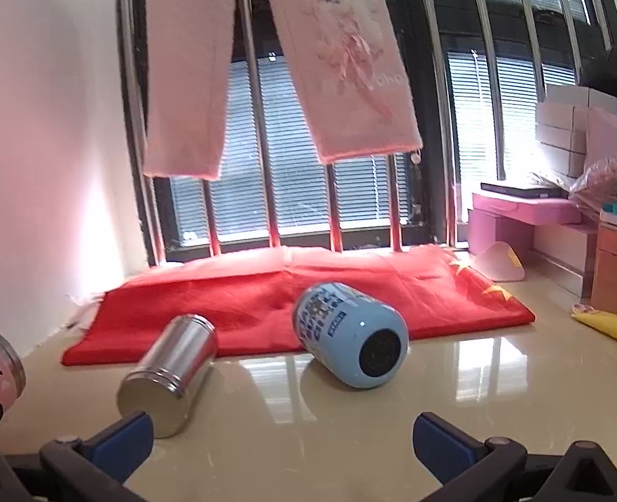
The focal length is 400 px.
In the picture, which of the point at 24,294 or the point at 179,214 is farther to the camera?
the point at 179,214

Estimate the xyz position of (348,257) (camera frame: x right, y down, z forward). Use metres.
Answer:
(0.073, 0.011, 0.740)

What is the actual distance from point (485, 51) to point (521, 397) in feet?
2.55

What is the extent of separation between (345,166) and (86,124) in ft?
1.98

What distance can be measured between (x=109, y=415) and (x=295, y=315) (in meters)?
0.22

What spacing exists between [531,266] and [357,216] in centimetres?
40.3

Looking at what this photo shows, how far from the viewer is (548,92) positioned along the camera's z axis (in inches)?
29.50

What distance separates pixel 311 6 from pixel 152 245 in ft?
2.17

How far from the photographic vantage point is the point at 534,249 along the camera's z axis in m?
0.70

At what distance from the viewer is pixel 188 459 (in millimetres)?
278

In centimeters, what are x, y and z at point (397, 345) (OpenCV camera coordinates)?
(8.3, 8.5, 35.3)

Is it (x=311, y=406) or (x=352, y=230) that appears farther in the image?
(x=352, y=230)

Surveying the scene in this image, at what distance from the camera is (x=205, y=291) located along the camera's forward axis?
0.60 meters

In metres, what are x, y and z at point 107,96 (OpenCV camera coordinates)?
(-0.482, -0.404, 0.853)

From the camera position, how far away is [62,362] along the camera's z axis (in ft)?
1.54

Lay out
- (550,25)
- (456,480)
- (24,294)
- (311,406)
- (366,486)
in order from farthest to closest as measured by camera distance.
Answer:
1. (550,25)
2. (24,294)
3. (311,406)
4. (366,486)
5. (456,480)

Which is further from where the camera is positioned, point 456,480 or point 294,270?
point 294,270

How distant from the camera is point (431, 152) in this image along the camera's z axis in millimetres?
880

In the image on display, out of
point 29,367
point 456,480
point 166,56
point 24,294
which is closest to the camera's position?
point 456,480

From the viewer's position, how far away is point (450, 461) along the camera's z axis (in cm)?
9.8

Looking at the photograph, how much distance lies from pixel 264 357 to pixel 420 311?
8.68 inches

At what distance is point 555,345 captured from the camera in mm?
401

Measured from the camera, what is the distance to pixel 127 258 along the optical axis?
37.49 inches
